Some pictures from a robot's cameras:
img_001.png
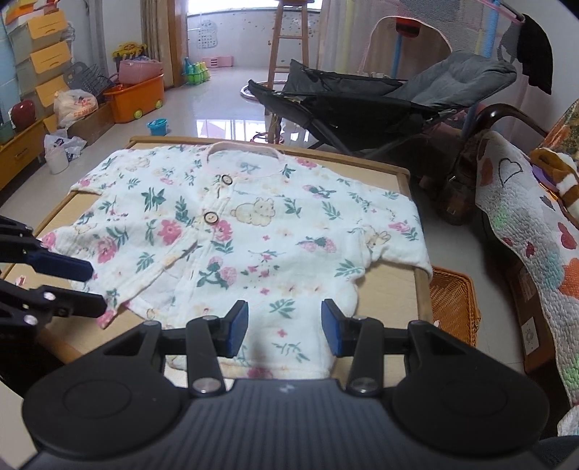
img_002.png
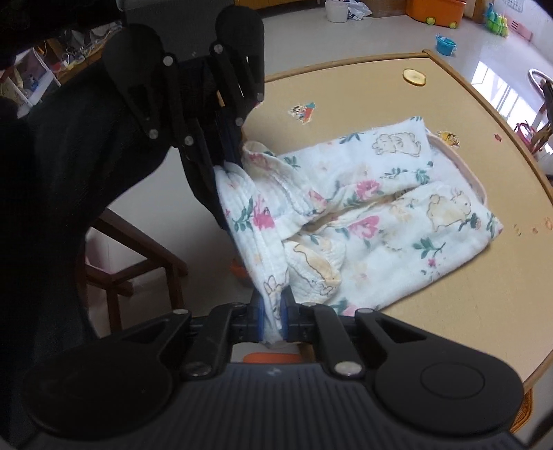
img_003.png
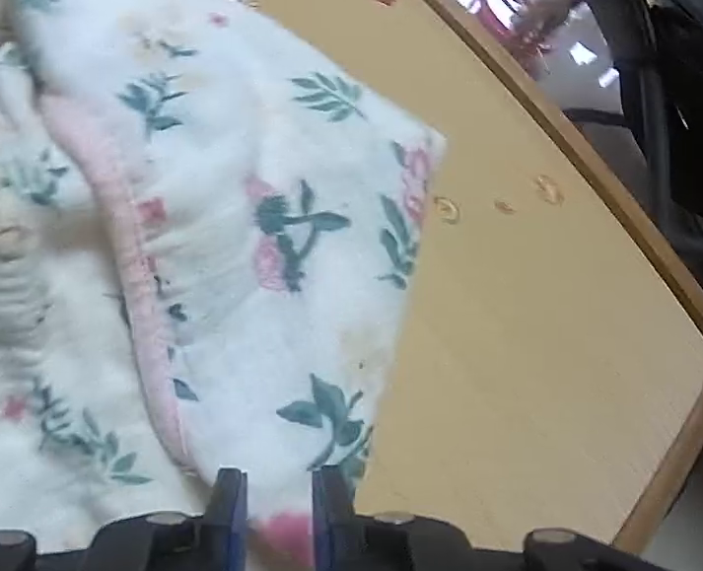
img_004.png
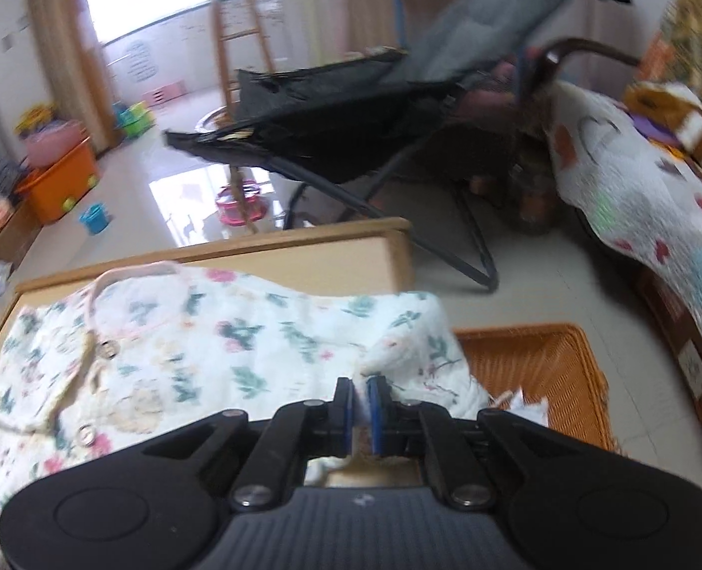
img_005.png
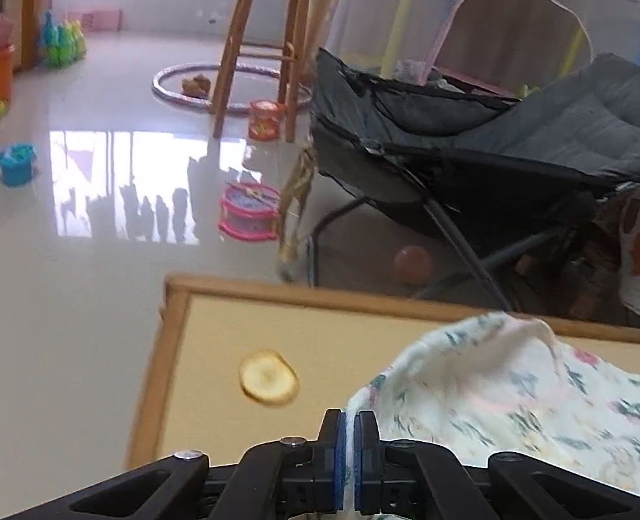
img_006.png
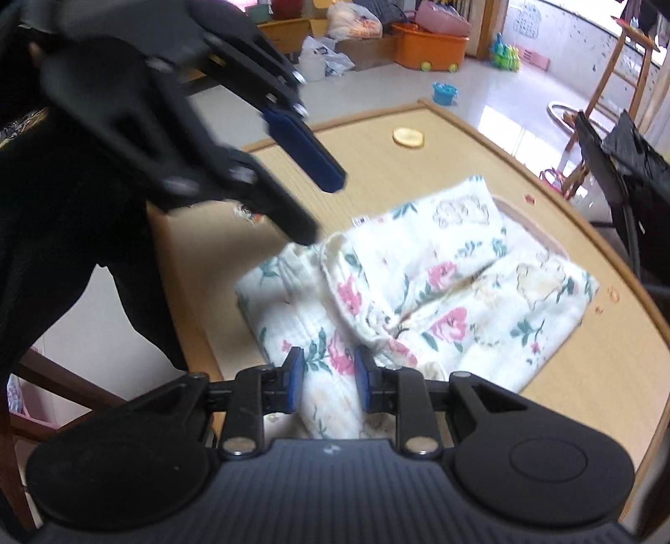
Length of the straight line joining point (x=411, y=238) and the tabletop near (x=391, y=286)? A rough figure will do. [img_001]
roughly 66 mm
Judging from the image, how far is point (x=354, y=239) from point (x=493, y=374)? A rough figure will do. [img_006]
roughly 135 mm
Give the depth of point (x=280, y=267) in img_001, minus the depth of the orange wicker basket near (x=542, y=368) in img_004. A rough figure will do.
-360 mm
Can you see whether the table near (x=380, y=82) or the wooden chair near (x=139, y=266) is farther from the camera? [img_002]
the wooden chair
